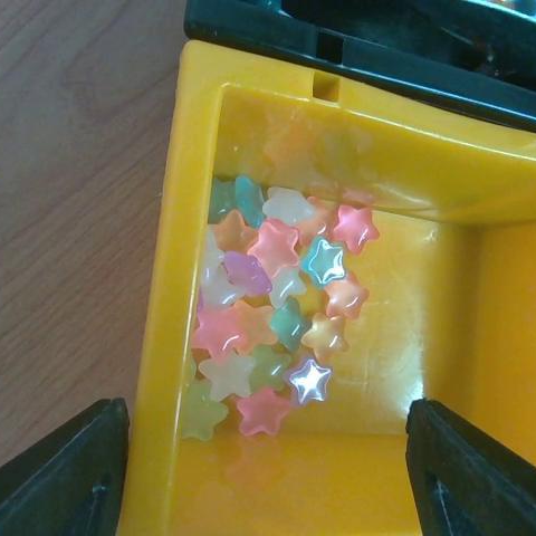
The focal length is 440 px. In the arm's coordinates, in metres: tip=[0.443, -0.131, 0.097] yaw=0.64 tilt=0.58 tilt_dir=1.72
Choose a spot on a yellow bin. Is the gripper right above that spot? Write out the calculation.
Yellow bin: at (439, 335)
Spot straight below the gripper: (215, 375)
Error right in the picture ≈ 0.107 m
Error up in the picture ≈ 0.011 m
Picture right, in the arm's axes = (cos(yaw), sin(yaw)) = (cos(0.64), sin(0.64)) = (0.802, 0.597)
Picture up, in the arm's axes = (-sin(yaw), cos(yaw)) = (-0.597, 0.802)
Move = error right × picture right + error up × picture up = 0.107 × (0.802, 0.597) + 0.011 × (-0.597, 0.802) = (0.079, 0.073) m
Goal = tip + move = (0.443, -0.131) + (0.079, 0.073) = (0.522, -0.058) m
Length of the move = √(0.079² + 0.073²) = 0.108 m
Lined up (within 0.02 m)? 0.108 ≥ 0.02, so no
